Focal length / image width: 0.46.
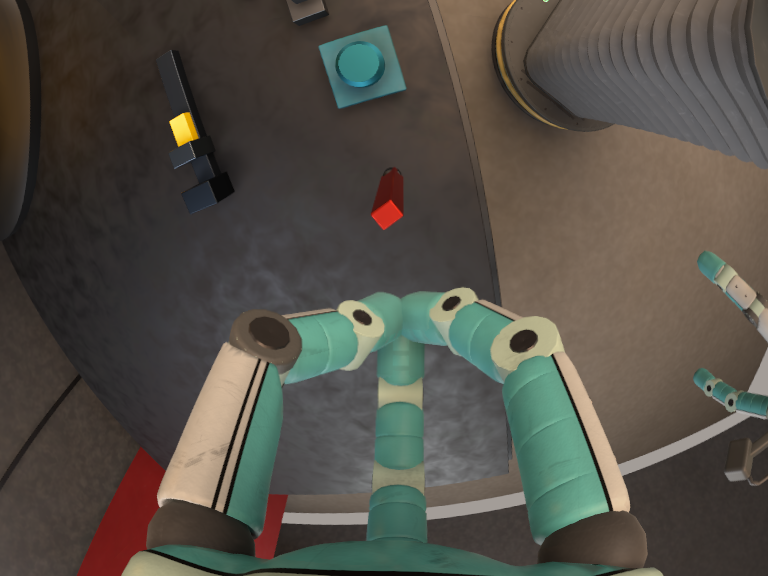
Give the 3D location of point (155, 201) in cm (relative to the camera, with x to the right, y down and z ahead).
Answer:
(-43.8, -16.6, 56.6)

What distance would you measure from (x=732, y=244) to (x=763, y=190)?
419 millimetres

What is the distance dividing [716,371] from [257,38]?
330.8cm

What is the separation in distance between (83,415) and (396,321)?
82.25 inches

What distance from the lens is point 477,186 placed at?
0.583m

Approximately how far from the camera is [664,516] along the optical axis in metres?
1.975

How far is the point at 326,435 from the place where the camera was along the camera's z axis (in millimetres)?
868

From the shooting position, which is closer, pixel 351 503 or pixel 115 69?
pixel 115 69

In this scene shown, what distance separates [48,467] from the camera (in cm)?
98.0

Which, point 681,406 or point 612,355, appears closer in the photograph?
point 612,355

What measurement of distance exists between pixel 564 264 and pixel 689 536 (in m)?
2.913

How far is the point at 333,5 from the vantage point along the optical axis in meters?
0.401

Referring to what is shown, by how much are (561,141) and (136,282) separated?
4.986 feet

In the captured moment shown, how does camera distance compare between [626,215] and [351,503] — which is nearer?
[626,215]

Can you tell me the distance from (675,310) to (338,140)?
83.88 inches

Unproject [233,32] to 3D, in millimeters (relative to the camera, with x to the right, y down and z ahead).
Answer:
(-237, -402, 419)

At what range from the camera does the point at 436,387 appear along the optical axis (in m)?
0.756

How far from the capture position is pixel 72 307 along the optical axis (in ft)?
2.356

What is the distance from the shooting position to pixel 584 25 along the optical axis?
1.808ft

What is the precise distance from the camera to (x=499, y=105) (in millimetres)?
1187

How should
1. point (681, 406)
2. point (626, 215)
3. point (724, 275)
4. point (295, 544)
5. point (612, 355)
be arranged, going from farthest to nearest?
point (295, 544) → point (681, 406) → point (612, 355) → point (626, 215) → point (724, 275)

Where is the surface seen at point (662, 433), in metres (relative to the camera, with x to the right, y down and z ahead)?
(2.403, 1.255, 2.200)

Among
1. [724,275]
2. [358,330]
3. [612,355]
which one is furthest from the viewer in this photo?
[612,355]
